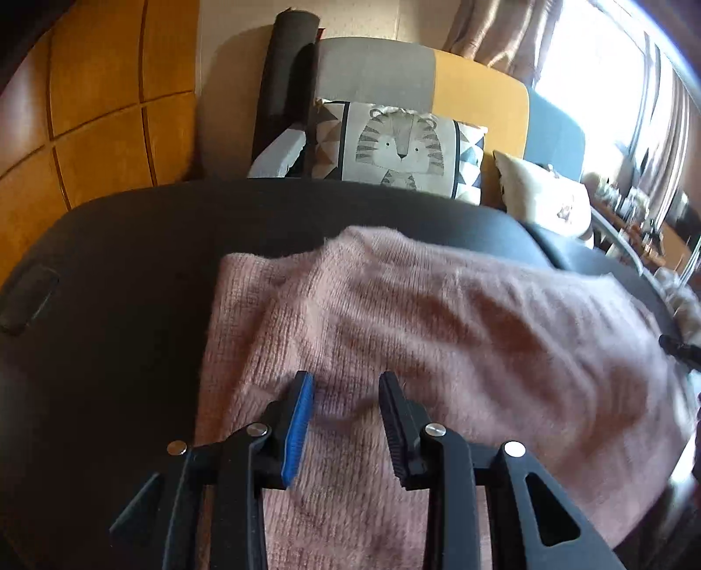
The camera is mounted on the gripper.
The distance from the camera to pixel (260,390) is 10.8 centimetres.
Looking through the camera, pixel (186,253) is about 21.9 centimetres away.
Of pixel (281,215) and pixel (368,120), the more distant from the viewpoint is pixel (368,120).
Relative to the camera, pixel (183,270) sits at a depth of 20.4 centimetres.
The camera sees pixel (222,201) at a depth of 28.9 centimetres.
